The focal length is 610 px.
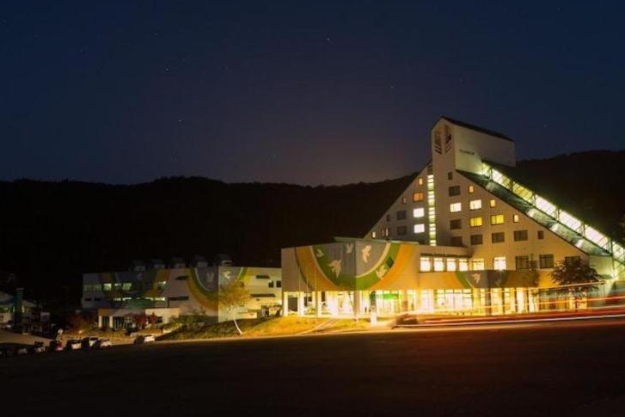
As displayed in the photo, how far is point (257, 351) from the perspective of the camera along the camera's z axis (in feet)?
84.5

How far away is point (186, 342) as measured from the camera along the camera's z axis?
145 ft

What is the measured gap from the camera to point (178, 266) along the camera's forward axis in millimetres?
74302

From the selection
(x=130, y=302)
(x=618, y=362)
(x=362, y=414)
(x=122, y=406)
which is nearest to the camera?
(x=362, y=414)

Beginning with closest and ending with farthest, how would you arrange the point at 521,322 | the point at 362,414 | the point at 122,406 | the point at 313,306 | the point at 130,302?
1. the point at 362,414
2. the point at 122,406
3. the point at 521,322
4. the point at 313,306
5. the point at 130,302

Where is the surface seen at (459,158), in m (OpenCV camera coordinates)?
(16.28, -5.50, 66.81)

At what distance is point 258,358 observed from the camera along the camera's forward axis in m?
21.8

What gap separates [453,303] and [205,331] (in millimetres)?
23915

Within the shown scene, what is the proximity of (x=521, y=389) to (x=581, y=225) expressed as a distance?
52807 millimetres

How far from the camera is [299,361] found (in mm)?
19423

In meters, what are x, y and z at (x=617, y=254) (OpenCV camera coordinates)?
(29.22, 4.37, 57.00)

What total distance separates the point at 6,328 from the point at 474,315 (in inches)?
2404

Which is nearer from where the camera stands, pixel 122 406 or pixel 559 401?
pixel 559 401

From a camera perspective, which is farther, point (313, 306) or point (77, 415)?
point (313, 306)

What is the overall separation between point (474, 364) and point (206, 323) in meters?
50.6

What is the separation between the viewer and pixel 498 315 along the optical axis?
159 feet

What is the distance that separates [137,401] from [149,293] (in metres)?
62.0

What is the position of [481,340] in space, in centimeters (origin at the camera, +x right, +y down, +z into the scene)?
(660, 517, 2333)

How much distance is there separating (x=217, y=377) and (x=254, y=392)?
370 centimetres

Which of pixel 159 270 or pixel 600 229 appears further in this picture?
pixel 159 270

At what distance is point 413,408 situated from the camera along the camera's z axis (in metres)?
9.95

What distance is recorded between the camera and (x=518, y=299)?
5659 centimetres

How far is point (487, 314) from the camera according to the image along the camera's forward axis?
53.7 metres
